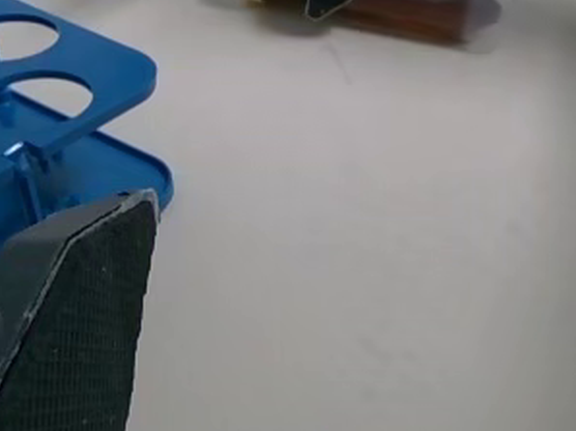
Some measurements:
Question: What's the camera depth reading for pixel (64, 43) (centimetres)?
Answer: 21.0 cm

Question: From where this photo was taken, how far away is pixel (517, 383) (centimetres)?
Answer: 17.8 cm

Question: Of pixel (345, 362) and pixel (526, 120), which has the smaller depth?
Answer: Pixel (345, 362)

Question: Quick one: pixel (306, 430) or pixel (457, 113), which is farther out from the camera?
Answer: Pixel (457, 113)

